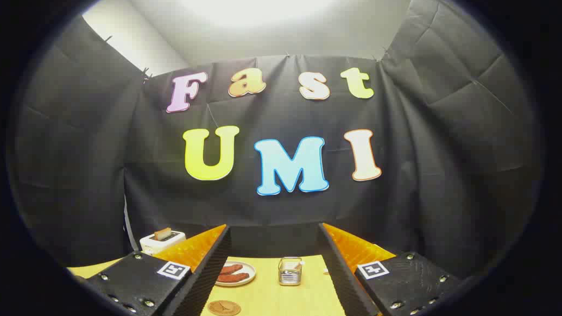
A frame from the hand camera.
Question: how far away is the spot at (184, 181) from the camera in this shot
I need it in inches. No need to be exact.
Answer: Estimated at 31 inches.

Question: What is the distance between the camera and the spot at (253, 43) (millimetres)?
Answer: Estimated at 2028 millimetres.

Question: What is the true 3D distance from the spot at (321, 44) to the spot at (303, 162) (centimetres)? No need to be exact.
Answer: I'd say 219 centimetres.

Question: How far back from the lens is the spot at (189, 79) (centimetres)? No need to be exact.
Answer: Roughly 97 centimetres from the viewpoint.

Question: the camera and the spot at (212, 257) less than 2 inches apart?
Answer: No

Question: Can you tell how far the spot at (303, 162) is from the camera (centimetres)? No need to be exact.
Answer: 74 centimetres from the camera.

